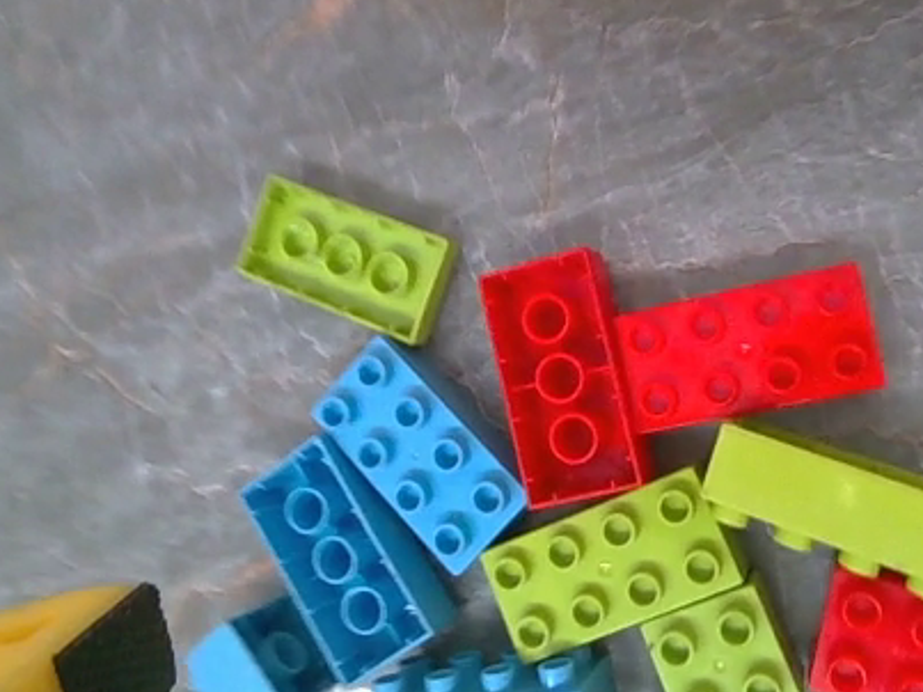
If someone looks at a mirrored copy of this photo, which side, left or right, should they search for the lime green lego at <649, 551>?
(1) right
(2) left
-> 2
With the gripper at the image centre, which of its sides is less likely to bump the lime green lego at <649, 551>, right or left?
(1) left
(2) right
-> 1
If the photo were rotated 90 degrees clockwise, which would be further right: the lime green brick at <363, 264> or the lime green lego at <649, 551>?
(1) the lime green lego
(2) the lime green brick
-> 2
